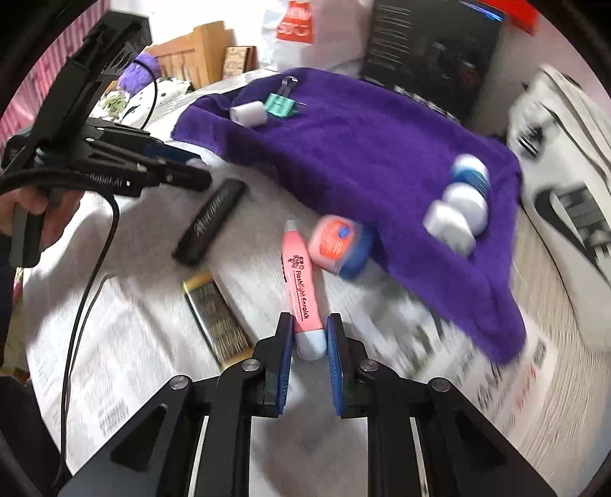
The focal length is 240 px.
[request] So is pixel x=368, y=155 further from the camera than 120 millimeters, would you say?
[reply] Yes
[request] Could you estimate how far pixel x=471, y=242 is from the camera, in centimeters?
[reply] 12.3
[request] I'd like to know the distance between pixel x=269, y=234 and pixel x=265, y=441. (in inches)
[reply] 5.1
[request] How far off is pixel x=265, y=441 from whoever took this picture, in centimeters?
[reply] 9.2
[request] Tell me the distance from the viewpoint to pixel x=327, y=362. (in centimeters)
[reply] 11.8
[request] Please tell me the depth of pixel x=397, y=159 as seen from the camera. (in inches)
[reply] 8.1
